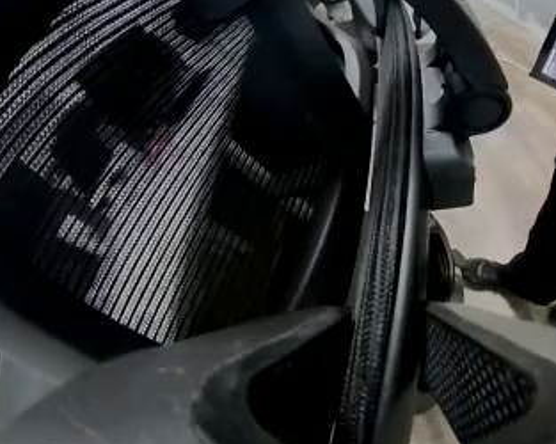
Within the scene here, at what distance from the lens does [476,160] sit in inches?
40.17

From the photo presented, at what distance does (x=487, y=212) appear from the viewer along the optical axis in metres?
0.918

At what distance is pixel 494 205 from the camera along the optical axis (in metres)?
0.904

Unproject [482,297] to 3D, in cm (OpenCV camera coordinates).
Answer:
(74.2, 33.2, 82.4)

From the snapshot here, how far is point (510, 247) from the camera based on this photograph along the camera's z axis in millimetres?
809

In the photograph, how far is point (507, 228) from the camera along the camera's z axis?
841 mm

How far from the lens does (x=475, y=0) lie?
142.1 centimetres

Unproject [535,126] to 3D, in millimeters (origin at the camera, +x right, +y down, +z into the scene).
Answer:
(1261, -451, 860)

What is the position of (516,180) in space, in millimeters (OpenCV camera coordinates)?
(1045, -154, 868)

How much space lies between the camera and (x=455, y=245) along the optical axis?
3.175 feet

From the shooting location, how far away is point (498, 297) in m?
0.780

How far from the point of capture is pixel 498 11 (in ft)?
4.031
